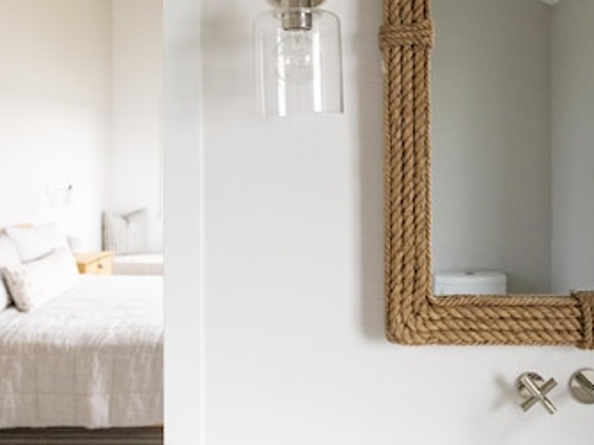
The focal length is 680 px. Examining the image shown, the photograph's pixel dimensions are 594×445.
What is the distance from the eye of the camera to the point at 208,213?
1.25 meters

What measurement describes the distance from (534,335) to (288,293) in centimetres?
45

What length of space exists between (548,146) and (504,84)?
0.46 feet

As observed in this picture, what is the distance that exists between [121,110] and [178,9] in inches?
223

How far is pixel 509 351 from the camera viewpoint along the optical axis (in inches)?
48.5

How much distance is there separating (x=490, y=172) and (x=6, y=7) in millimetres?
4121

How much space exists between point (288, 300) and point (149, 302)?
8.65 feet

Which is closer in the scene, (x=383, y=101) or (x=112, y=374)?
(x=383, y=101)

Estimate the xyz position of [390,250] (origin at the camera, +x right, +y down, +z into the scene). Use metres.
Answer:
(0.17, 0.05, 1.20)

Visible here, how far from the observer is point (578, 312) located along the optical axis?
119 cm

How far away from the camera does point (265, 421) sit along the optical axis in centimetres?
127

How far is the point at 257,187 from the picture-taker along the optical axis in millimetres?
1244

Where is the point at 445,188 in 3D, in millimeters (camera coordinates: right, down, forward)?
(268, -61, 1208)

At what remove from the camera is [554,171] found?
1216mm

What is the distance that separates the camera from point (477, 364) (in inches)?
48.7

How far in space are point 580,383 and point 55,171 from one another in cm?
479

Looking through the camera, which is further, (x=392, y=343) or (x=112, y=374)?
(x=112, y=374)

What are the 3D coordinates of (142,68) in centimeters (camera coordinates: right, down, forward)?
(-149, -150, 661)

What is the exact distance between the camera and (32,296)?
12.0 feet

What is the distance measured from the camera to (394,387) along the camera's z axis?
1251 millimetres
